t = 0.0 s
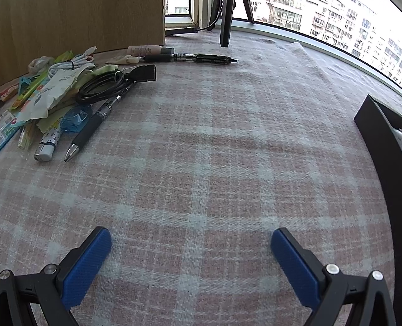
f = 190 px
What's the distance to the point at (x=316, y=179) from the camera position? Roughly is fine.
138 mm
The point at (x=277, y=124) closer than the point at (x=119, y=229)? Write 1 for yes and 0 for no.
0
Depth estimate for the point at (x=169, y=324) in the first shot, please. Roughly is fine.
77 mm
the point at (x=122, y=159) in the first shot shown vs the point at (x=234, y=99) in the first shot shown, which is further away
The point at (x=234, y=99) in the first shot shown
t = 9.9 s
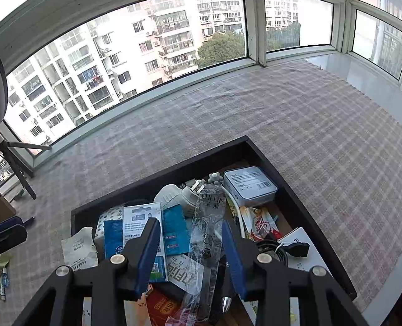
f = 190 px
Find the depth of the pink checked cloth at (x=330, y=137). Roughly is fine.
368 mm
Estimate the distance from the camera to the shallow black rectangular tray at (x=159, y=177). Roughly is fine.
302 mm
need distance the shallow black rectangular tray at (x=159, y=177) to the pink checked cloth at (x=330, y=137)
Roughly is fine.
382 mm
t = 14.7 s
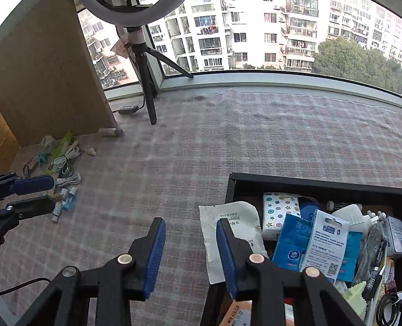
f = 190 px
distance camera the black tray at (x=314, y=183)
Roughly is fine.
236 mm
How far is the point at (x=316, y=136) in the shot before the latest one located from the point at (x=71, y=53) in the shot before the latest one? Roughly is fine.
640 mm
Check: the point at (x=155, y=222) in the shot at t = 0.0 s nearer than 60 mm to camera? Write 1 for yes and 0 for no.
0
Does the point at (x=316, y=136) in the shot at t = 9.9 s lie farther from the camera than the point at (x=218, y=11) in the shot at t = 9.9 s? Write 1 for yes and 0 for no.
0
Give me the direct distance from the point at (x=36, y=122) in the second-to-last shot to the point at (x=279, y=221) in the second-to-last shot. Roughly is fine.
662 mm
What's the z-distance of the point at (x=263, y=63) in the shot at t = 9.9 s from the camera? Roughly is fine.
613 mm
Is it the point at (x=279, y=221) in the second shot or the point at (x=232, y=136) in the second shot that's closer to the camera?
The point at (x=279, y=221) in the second shot
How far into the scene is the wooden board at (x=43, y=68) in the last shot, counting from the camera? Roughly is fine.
312 mm
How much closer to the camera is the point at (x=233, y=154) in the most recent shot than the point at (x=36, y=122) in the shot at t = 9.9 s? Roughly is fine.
64 mm
